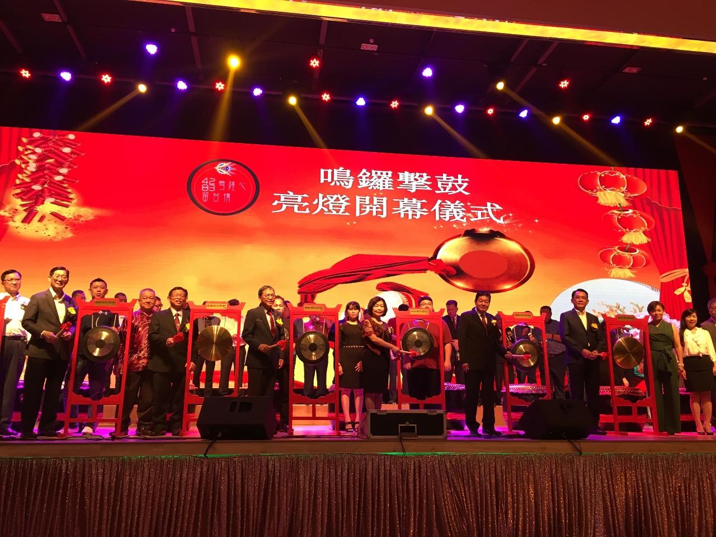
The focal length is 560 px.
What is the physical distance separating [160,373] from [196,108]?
3.92 meters

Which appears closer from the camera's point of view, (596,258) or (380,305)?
(380,305)

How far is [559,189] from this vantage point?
7.45 meters

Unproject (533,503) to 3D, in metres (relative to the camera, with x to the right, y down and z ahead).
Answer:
(1.04, 1.40, 3.32)

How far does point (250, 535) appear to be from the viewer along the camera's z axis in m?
3.08

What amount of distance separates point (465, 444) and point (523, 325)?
2.15 m

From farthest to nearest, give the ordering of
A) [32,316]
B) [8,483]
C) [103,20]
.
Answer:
[103,20]
[32,316]
[8,483]

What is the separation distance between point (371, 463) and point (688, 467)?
6.63 ft

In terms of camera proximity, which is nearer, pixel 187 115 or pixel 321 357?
pixel 321 357

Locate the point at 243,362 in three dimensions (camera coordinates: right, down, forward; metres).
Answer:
(-1.17, 0.95, 5.68)

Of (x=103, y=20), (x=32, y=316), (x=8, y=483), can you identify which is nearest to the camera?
(x=8, y=483)

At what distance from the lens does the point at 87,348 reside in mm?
4453

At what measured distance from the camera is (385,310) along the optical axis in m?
5.16

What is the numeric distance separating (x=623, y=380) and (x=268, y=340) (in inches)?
153

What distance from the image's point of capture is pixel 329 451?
3367 mm

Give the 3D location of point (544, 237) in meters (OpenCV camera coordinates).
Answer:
(2.41, -0.40, 7.23)

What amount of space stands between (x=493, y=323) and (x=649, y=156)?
15.0ft

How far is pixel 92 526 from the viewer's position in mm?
3035

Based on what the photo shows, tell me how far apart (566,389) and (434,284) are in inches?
75.6

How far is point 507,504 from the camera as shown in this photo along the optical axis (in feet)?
10.8

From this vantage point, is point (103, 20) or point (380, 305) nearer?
point (380, 305)

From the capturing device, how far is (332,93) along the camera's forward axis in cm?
747

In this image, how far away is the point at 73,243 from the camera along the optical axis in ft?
21.2
